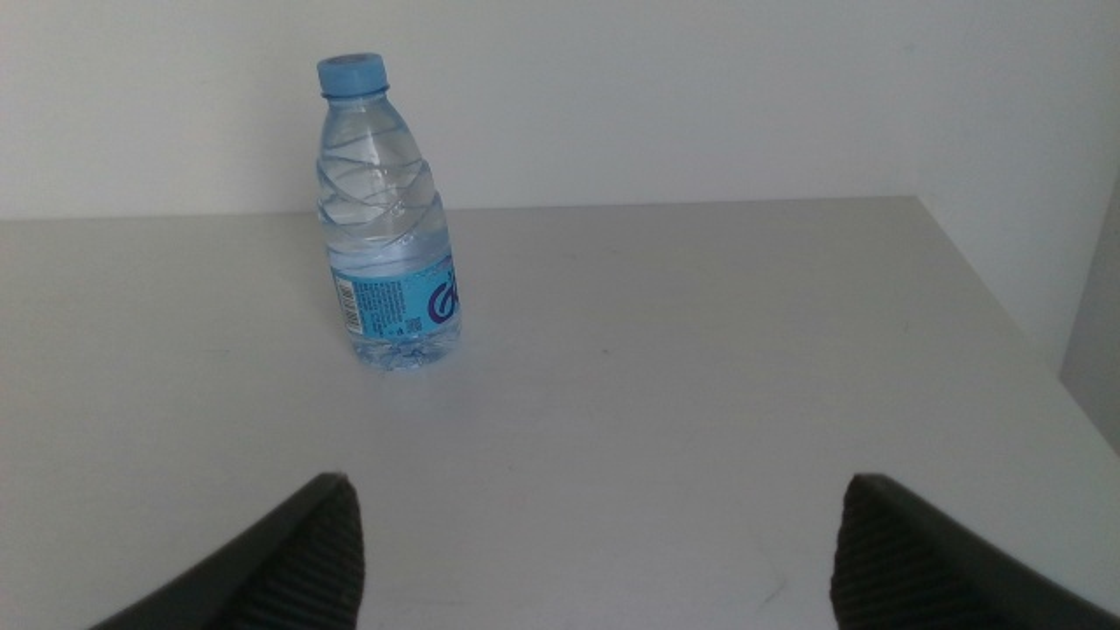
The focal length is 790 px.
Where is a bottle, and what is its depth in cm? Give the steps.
Pixel: (382, 219)
Edges: (345, 56), (416, 367)
Span in the image = √((416 − 345)² + (367 − 56)²) = 319 px
True span ≈ 16.7 cm
Depth = focal length × true span / span in the image = 790 × 16.7 / 319 = 41.4 cm
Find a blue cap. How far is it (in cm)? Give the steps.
Pixel: (352, 72)
Edges: (320, 79), (383, 70)
Span in the image = √((383 − 320)² + (79 − 70)²) = 64 px
True span ≈ 2.9 cm
Depth = focal length × true span / span in the image = 790 × 2.9 / 64 = 35.8 cm
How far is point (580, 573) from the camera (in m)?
0.308
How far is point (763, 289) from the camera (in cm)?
50.5
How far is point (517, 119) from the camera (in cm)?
61.5
